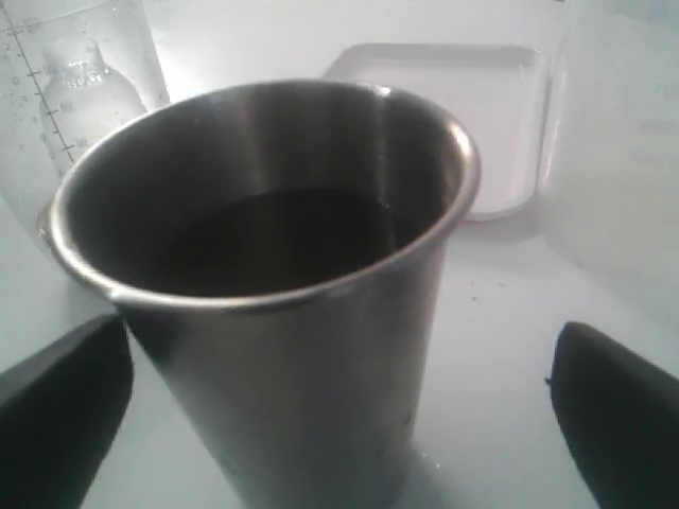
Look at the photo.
which way from the jaws is the white tray at pixel (491, 85) in the image, right or left? right
Toward the measuring cup at pixel (81, 73): must the white tray at pixel (491, 85) shift left or right in the frame? left
Look at the measuring cup at pixel (81, 73). Is the white tray at pixel (491, 85) closer to the camera than that, or farther? farther
